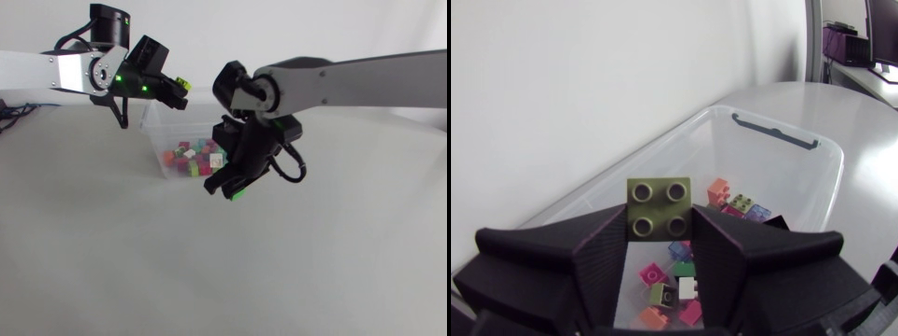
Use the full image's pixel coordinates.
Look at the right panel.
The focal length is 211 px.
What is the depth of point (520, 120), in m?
0.350
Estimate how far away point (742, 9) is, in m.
0.605
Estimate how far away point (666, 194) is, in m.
0.099
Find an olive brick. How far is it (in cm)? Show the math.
Location: (659, 205)
Endpoints: (659, 177), (659, 241)
Span in the image = 241 - 177 = 64 px
Physical span ~ 3.1 cm
Depth = focal length * physical span / span in the image = 211 * 3.1 / 64 = 10.2 cm
